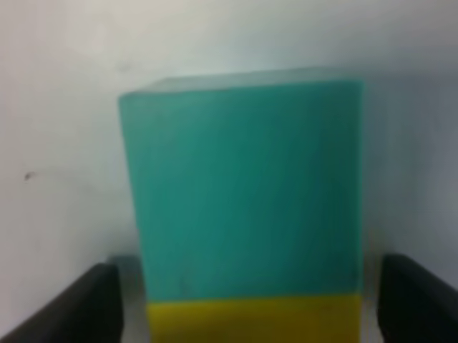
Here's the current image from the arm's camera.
The teal cube at (247, 189) relative to the end effector axis, up/down, as seen from the wrist camera? Answer: 3.7 cm up
how much left or right till im lined up with the loose yellow cube at (253, 321) Answer: 0.2 cm right
